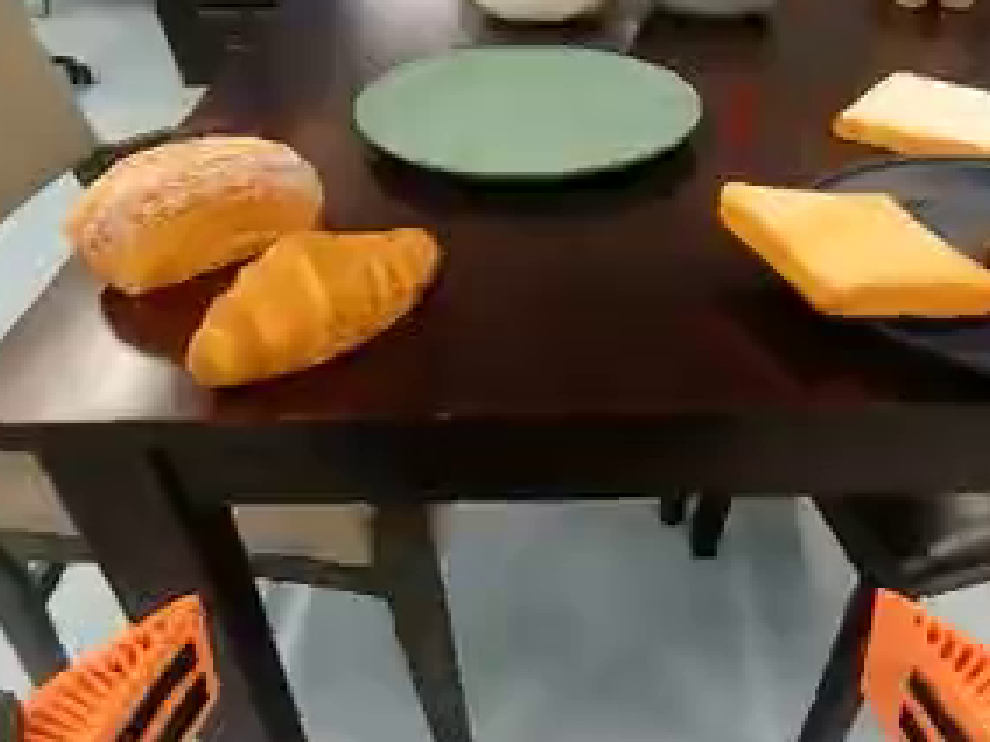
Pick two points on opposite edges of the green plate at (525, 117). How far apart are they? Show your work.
Actual span ≈ 24.9 cm
Edges: (355, 117), (701, 117)
Span in pixels = 701 - 355 = 346 px
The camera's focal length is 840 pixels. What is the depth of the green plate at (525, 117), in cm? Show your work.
Distance from the camera = focal length × actual span / span in pixels = 840 × 24.9 / 346 = 60.5 cm
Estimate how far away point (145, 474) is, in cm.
39.4
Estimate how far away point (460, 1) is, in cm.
88.2
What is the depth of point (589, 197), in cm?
53.7
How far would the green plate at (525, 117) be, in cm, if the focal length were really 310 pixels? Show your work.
Distance from the camera = focal length × actual span / span in pixels = 310 × 24.9 / 346 = 22.3 cm
